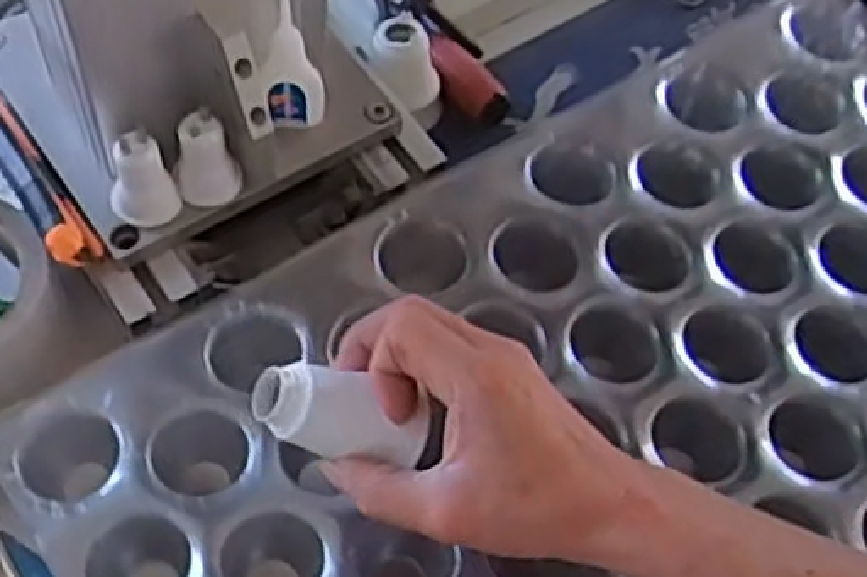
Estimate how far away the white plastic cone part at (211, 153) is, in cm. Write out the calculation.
Opposite edges: (185, 116), (221, 207)
Physical size ≈ 4.7 cm
Apparent size = √((221 - 185)² + (207 - 116)²) = 98 px
Focal length ≈ 1040 px
Distance = focal length × physical size / apparent size = 1040 × 4.7 / 98 = 49.9 cm
